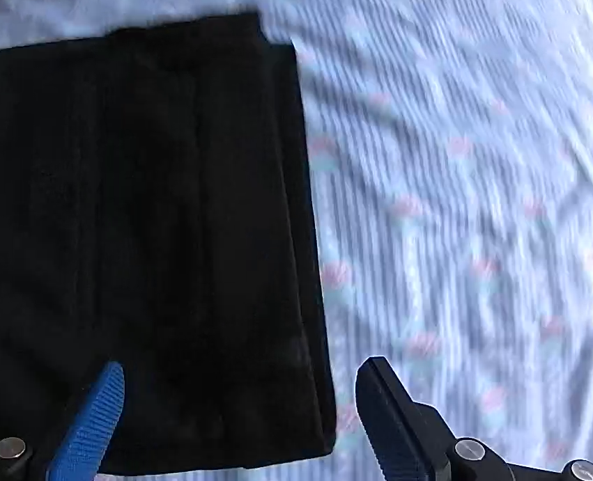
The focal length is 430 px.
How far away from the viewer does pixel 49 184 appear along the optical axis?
0.21 meters

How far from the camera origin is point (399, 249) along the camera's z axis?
27.3cm

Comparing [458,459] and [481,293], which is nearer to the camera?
[458,459]

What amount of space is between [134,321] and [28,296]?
6.1cm

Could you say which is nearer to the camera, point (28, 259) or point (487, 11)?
point (28, 259)

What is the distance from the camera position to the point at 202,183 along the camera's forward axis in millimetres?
200

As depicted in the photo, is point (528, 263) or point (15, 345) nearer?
point (15, 345)

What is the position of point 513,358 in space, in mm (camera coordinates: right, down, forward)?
(147, 77, 256)

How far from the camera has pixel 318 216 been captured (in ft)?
0.91

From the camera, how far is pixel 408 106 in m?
0.30

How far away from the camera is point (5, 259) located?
0.19 metres

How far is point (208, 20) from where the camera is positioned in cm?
23.2

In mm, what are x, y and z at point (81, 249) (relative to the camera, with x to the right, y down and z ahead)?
(-108, 4, 198)

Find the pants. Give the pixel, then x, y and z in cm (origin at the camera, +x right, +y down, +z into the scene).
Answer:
(89, 228), at (-10.5, -0.6, 20.3)

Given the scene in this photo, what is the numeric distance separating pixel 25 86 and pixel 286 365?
0.24 m

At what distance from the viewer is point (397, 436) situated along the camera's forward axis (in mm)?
84

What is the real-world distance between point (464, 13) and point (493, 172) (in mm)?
172

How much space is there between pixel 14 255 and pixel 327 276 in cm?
18.5
